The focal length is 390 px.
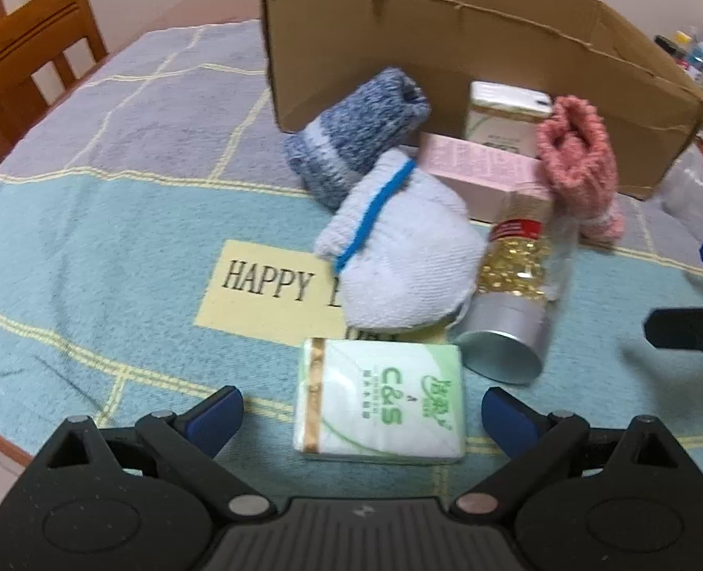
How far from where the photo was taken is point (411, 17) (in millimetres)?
167

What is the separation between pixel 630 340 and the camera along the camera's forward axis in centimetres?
17.5

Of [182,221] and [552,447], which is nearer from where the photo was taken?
[552,447]

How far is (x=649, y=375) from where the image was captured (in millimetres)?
164

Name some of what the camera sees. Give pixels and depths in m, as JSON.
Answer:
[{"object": "white sock", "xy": [404, 256], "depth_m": 0.151}, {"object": "small white box", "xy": [506, 116], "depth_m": 0.188}, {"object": "blue-grey sock", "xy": [358, 126], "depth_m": 0.169}, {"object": "yellow card", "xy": [269, 288], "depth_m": 0.189}, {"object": "pink knitted sock", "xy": [579, 168], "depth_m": 0.156}, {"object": "table", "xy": [82, 241], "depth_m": 0.202}]

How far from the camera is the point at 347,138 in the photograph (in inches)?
6.85

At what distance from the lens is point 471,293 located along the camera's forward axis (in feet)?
0.501

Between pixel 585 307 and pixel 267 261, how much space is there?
0.174 m

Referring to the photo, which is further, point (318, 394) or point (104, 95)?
point (104, 95)

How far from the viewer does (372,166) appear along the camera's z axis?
184 millimetres

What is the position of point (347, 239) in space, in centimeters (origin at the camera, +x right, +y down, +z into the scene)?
(-0.2, -1.9, 16.2)

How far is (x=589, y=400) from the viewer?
0.158 meters

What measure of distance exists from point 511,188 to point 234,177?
0.544 feet

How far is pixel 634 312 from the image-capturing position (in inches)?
7.29

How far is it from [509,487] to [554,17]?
443 mm

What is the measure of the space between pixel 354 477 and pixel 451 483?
4.0 centimetres

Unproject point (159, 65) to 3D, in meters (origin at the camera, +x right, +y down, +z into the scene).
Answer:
(-0.210, -0.240, 0.334)

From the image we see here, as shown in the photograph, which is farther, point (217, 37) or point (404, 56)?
point (217, 37)
